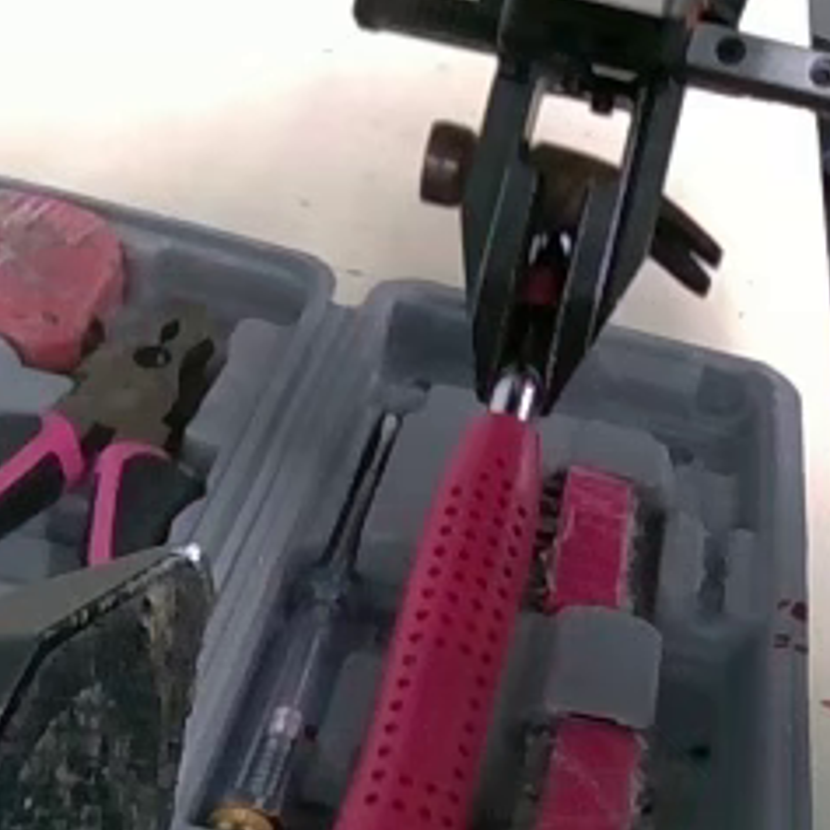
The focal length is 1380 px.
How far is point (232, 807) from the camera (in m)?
0.23
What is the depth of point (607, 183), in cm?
28.7
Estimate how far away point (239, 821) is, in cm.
23.2
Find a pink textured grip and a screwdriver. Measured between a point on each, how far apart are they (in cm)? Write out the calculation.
Pink textured grip: at (407, 814), depth ≈ 23.8 cm
Screwdriver: at (250, 810), depth ≈ 23.4 cm
Difference in the image plane ≈ 2.6 cm
Depth difference = 23.8 − 23.4 = 0.4 cm
Total distance = √(difference in the image plane² + depth difference²) = √(2.6² + 0.4²) = 2.6 cm
